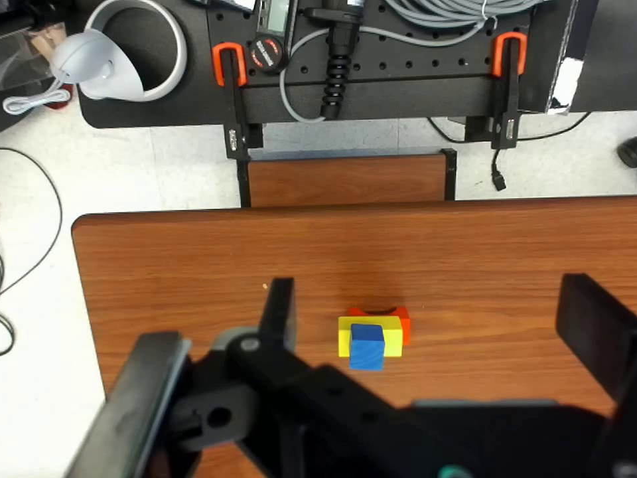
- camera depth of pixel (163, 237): 508 mm
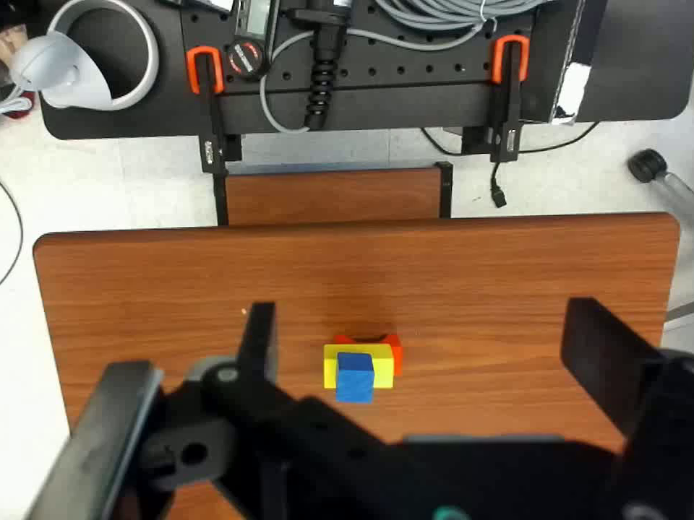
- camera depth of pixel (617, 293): 517 mm
